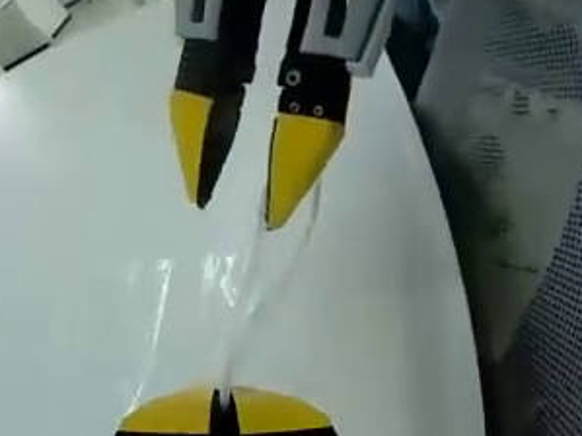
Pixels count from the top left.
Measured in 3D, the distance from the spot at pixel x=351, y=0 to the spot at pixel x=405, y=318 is 17.8 cm.
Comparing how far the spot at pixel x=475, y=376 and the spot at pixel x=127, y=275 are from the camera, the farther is the spot at pixel x=127, y=275.
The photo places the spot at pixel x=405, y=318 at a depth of 23.8 cm.
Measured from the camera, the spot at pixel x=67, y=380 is 26.5 cm away.
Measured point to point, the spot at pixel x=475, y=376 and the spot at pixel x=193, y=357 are 17.7 cm apart.
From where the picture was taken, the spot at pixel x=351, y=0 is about 13.5 cm away.
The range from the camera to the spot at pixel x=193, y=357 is 25.8 cm.
